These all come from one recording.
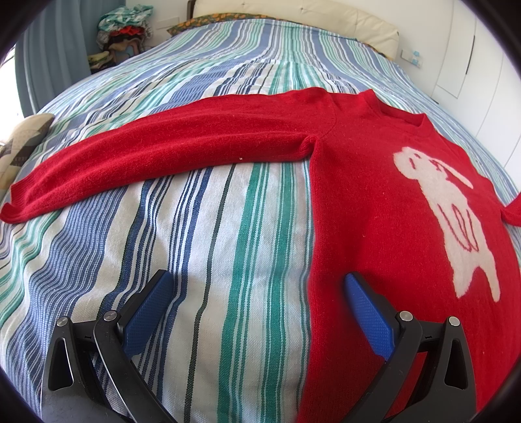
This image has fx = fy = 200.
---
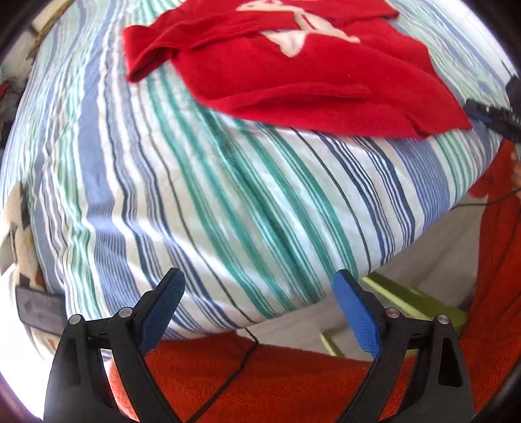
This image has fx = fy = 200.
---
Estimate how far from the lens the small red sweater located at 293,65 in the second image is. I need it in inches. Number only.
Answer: 6.8
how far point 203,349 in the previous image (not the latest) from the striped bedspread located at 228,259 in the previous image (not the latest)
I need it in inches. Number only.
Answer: 1.8
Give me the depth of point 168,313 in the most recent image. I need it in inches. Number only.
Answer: 3.4
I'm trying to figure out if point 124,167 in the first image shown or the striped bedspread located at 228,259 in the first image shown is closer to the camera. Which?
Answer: striped bedspread located at 228,259 in the first image shown
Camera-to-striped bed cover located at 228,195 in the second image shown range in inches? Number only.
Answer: 6.5
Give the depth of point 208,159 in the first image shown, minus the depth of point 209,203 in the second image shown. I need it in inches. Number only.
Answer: -1.6
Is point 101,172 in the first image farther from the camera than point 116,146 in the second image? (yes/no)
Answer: No.
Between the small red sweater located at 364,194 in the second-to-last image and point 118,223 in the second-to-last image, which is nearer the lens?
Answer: point 118,223 in the second-to-last image
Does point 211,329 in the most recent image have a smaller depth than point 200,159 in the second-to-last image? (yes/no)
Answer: No.
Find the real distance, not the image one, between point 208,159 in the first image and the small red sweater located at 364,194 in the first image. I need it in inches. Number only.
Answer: 4.3
